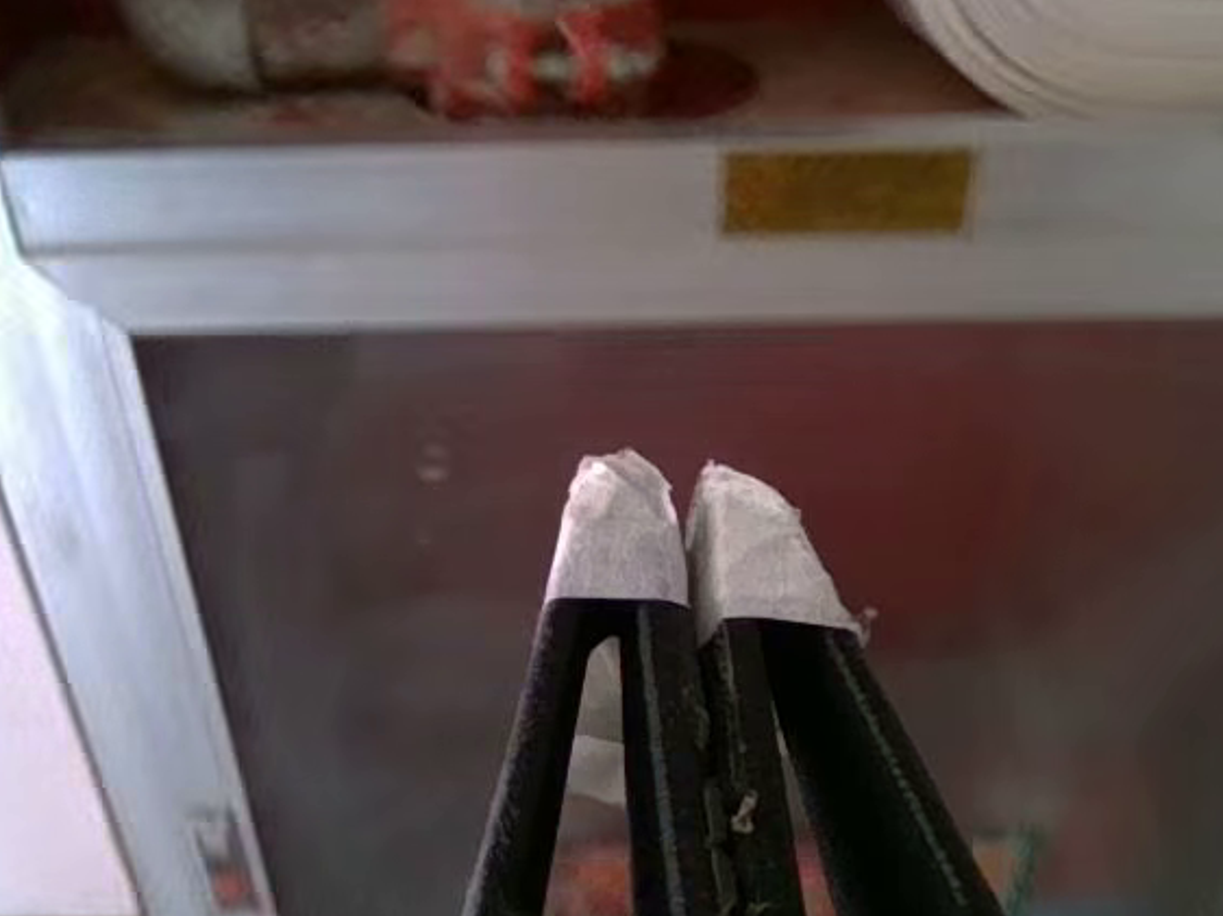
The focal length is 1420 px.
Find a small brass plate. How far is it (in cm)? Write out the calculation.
Pixel: (843, 192)
Edges: (716, 193), (973, 189)
Apparent size = √((973 - 716)² + (193 - 189)²) = 257 px
True size ≈ 9.2 cm
Depth = focal length × true size / apparent size = 1420 × 9.2 / 257 = 50.8 cm
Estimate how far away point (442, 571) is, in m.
0.642
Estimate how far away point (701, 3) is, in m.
0.630
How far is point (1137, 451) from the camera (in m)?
0.587
